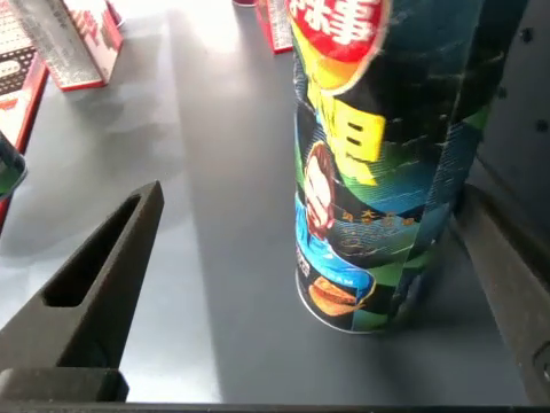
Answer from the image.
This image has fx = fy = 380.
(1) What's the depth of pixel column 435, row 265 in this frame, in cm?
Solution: about 20.9 centimeters
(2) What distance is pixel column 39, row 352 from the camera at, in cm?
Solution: about 6.8 centimeters
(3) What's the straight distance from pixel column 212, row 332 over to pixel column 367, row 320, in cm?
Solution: about 8.4 centimeters
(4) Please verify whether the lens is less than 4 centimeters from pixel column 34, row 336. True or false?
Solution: false
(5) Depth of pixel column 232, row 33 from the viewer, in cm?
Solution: about 40.9 centimeters
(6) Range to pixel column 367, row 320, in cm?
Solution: about 17.0 centimeters
